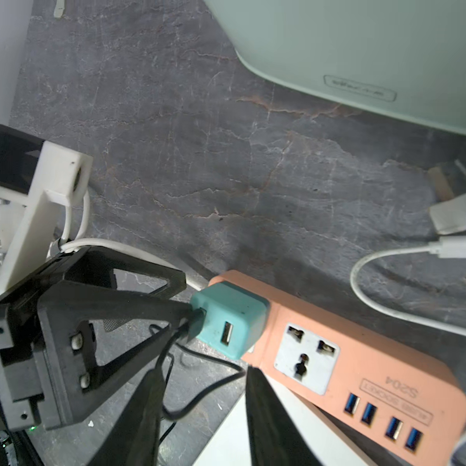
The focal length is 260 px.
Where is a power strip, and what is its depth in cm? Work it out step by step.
Location: (383, 387)
Opposite edges: (311, 402), (357, 324)
Size in pixels = √((357 − 311)² + (402 − 324)²) = 91 px
True size ≈ 5.5 cm
Distance from the camera = focal length × true size / size in pixels = 260 × 5.5 / 91 = 15.7 cm
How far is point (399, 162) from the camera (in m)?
0.170
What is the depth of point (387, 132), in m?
0.173
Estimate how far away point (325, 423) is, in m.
0.183
